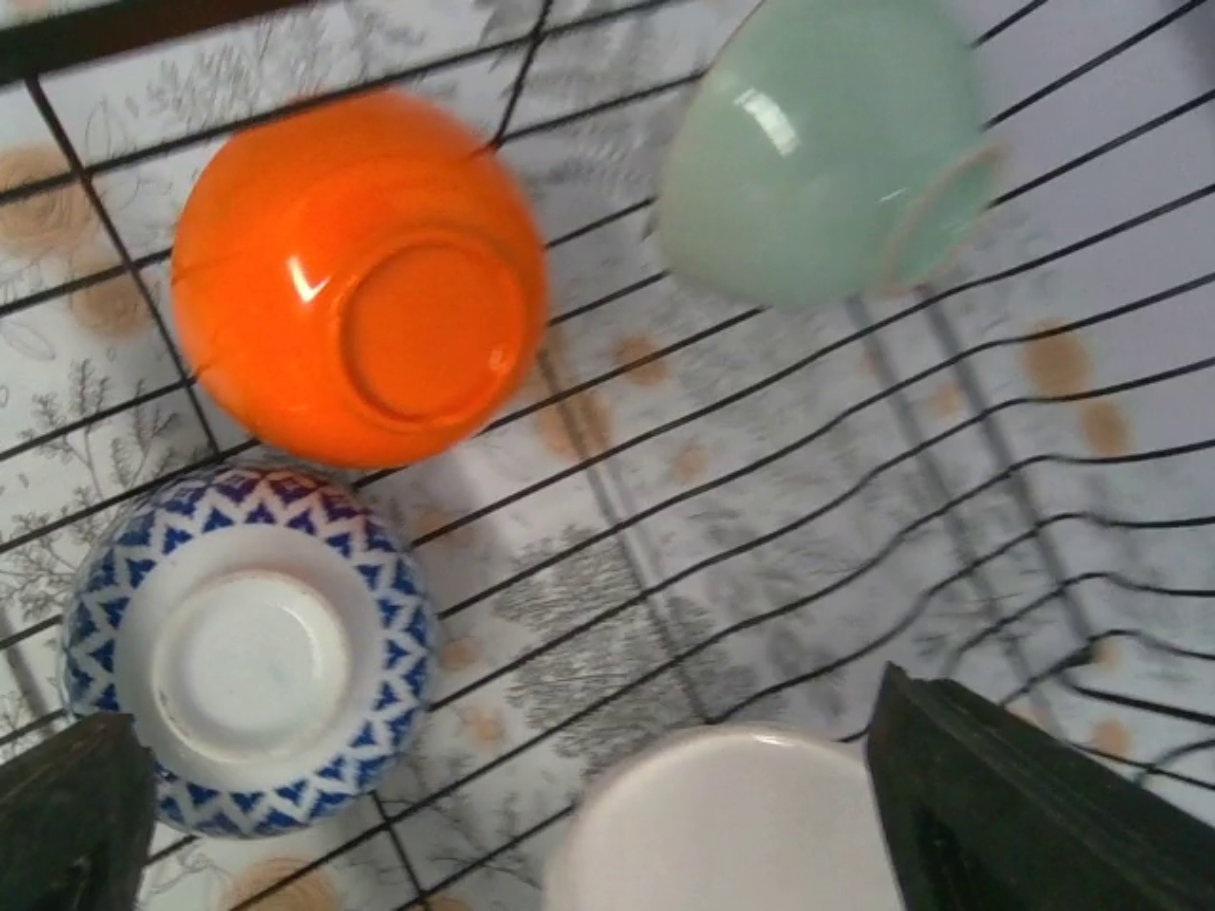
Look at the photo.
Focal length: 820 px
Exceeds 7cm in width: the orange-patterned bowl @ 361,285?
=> yes
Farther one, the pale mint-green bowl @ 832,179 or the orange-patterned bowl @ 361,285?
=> the pale mint-green bowl
